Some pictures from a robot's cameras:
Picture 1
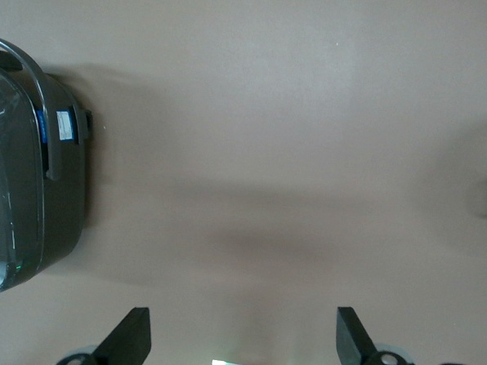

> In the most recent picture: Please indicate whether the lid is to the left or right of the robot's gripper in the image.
left
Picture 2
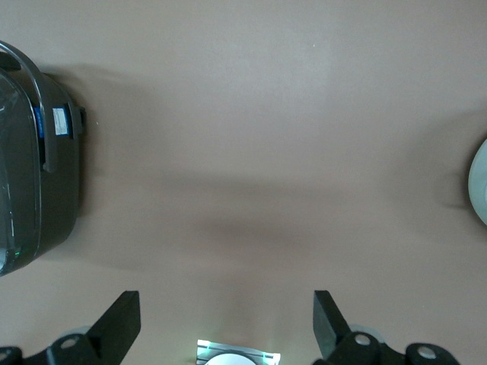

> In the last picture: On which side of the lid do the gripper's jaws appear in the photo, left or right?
right
